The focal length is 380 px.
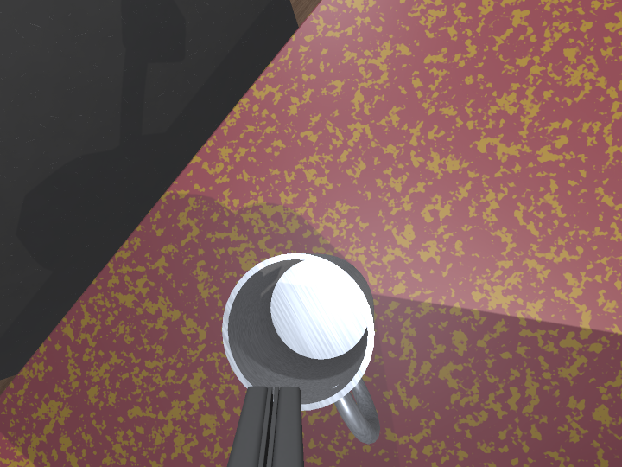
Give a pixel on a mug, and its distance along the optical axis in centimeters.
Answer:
(306, 334), 26.3 centimeters

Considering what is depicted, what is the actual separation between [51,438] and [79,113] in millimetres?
496

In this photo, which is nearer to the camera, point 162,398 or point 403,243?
point 403,243

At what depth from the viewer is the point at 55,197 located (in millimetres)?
682

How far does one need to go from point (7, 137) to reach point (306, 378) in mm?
577

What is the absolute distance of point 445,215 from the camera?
25.6cm

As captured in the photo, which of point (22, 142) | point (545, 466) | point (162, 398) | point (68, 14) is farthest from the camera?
point (22, 142)

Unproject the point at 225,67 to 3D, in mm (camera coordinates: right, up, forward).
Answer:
(-184, 356, 804)

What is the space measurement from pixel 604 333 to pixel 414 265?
122mm

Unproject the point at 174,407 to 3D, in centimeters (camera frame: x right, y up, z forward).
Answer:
(-10.1, -13.0, 28.0)

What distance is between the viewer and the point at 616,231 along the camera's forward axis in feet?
0.782

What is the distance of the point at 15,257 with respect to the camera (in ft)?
2.314

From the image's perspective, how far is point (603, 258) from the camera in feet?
0.783

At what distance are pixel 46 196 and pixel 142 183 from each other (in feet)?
0.711

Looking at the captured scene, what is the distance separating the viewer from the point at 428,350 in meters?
0.253

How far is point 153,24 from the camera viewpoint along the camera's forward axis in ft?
1.956

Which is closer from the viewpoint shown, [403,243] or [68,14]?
[403,243]

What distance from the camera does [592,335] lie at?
0.237 meters
